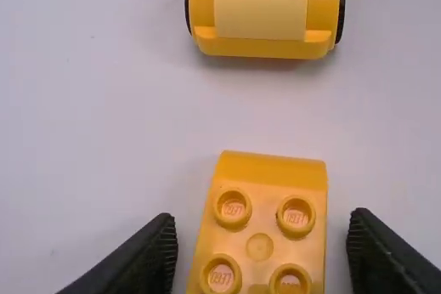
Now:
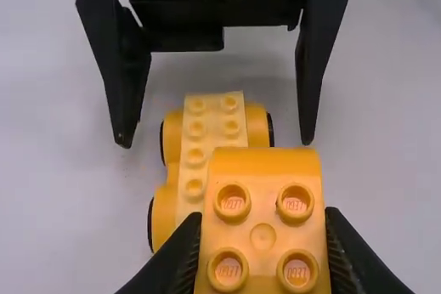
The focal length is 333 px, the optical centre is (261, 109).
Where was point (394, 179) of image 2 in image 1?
out of view
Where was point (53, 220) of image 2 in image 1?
[96, 9]
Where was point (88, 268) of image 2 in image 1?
[125, 50]
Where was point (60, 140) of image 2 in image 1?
out of view
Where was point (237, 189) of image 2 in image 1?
moved
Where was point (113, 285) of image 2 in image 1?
[148, 66]
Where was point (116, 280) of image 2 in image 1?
[152, 62]
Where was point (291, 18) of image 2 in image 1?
out of view
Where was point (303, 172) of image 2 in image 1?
moved
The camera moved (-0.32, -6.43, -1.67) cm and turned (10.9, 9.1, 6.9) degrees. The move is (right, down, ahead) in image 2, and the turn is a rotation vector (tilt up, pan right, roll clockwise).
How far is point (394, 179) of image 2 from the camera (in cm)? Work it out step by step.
In image 1: out of view, so can't triangulate
Depth ≈ 19.0 cm
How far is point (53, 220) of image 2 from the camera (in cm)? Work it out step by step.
In image 1: (96, 9)
Lens distortion: small
Corrected for the turn = (96, 9) rotated by (-10.9, -9.1, -6.9) degrees = (23, 93)
Shift in y = 93 - 220 = -127 px
Pixels from centre = 93 - 109 = -16 px
Depth = (focal length × move down - pixels from centre × move ahead) / shift = (333 × (-6.43) - (-16) × (-1.67)) / (-127) = (-2141.19 - 26.72) / (-127) = -2167.91 / (-127) = 17.1 cm
